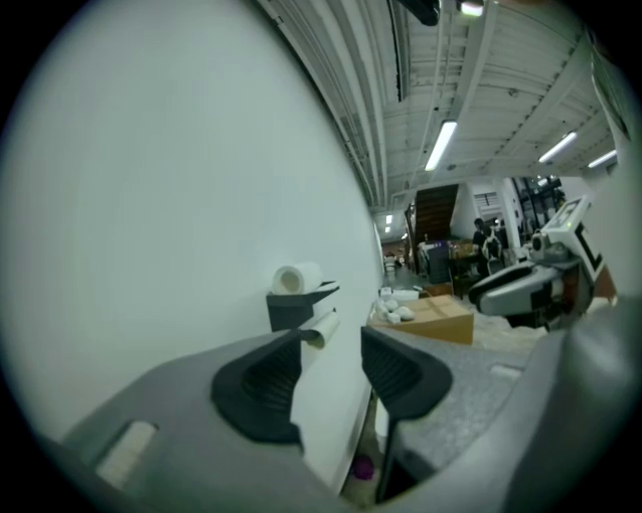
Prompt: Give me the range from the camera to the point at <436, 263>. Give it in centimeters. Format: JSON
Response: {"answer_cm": 291.1}

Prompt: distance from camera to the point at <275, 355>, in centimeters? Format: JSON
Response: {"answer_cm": 6.5}

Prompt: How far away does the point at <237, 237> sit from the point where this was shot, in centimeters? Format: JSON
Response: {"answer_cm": 21.9}

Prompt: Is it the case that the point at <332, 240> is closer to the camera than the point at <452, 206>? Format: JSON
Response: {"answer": true}

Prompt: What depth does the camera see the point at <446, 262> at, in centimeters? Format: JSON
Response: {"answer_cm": 277.5}

